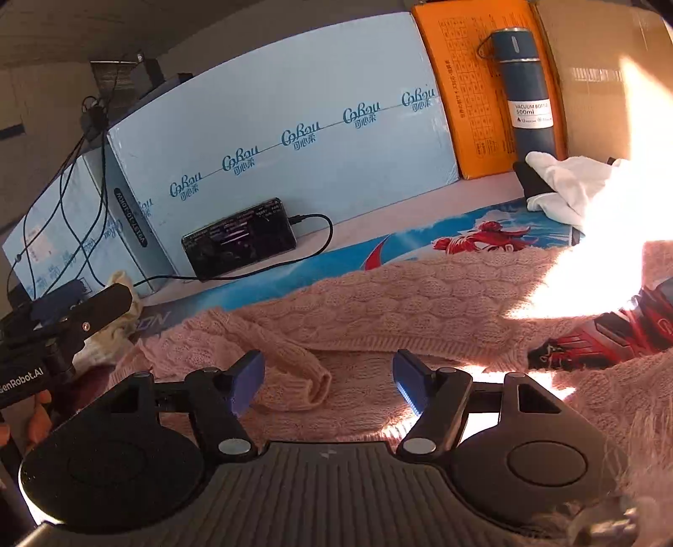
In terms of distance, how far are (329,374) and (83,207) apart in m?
0.49

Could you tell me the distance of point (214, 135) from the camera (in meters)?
0.36

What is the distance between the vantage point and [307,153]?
392 millimetres

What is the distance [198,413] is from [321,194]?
383 mm

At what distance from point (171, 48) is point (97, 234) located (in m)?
4.29

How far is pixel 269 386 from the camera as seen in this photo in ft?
0.63

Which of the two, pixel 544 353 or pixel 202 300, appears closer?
pixel 544 353

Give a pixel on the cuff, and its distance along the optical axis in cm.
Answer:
(311, 379), 19.0 cm

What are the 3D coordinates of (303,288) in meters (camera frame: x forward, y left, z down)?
(0.293, 0.020, 0.008)

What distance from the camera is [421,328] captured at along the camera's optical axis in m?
0.20

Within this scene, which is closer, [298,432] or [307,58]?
[298,432]

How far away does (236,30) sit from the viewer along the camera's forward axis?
9.469ft

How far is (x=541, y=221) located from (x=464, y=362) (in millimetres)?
208

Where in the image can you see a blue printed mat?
(404, 244)

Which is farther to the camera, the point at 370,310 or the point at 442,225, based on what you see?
the point at 442,225

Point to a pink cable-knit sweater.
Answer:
(421, 303)

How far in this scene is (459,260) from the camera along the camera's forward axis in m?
0.24

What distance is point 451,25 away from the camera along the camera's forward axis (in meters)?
0.31

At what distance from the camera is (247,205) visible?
0.41 metres

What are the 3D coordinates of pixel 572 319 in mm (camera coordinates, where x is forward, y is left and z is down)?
(159, -163, 26)
